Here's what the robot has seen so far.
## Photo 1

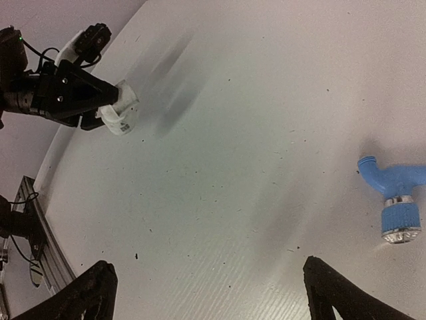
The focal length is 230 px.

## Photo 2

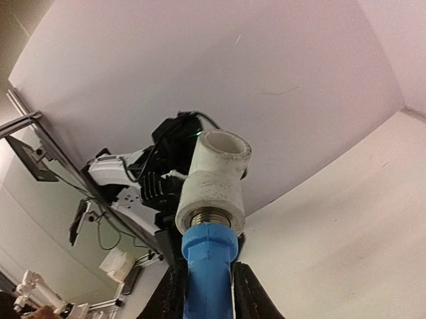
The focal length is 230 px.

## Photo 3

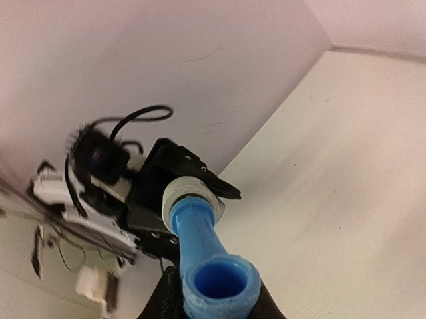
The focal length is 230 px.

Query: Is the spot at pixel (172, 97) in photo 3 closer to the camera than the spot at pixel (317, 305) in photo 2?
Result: no
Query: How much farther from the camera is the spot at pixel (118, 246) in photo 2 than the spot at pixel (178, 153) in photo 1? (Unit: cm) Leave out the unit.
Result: 63.8
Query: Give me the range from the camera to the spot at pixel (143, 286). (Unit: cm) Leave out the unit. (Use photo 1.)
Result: 26.9
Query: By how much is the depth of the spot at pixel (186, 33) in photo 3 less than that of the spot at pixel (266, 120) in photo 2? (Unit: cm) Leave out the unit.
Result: 8.6
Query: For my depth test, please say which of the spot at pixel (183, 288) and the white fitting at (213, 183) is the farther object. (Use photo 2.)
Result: white fitting at (213, 183)
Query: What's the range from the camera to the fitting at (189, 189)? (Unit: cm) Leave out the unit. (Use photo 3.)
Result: 15.4
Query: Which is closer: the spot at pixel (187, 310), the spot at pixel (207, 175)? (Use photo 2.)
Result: spot at pixel (187, 310)
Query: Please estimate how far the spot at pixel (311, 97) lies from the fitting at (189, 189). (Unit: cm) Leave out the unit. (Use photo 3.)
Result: 54.0
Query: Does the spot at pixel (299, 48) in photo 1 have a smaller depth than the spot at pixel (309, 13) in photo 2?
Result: yes
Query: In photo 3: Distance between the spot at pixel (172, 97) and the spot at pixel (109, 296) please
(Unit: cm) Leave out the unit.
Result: 85.1
